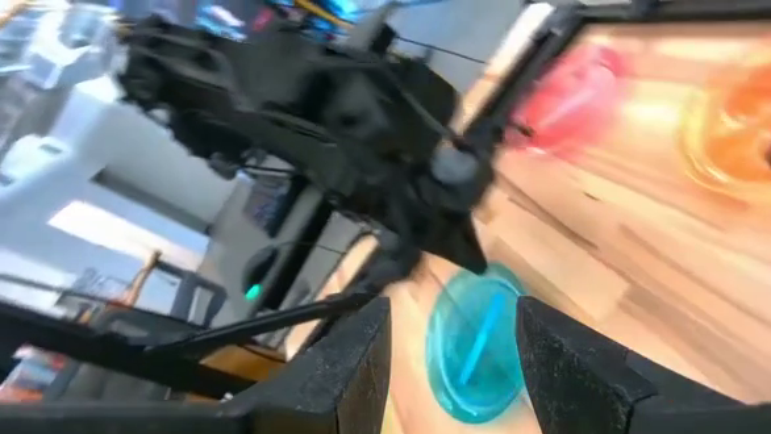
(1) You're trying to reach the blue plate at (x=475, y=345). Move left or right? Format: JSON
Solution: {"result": "right"}
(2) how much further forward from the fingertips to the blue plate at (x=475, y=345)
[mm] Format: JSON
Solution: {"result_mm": 283}
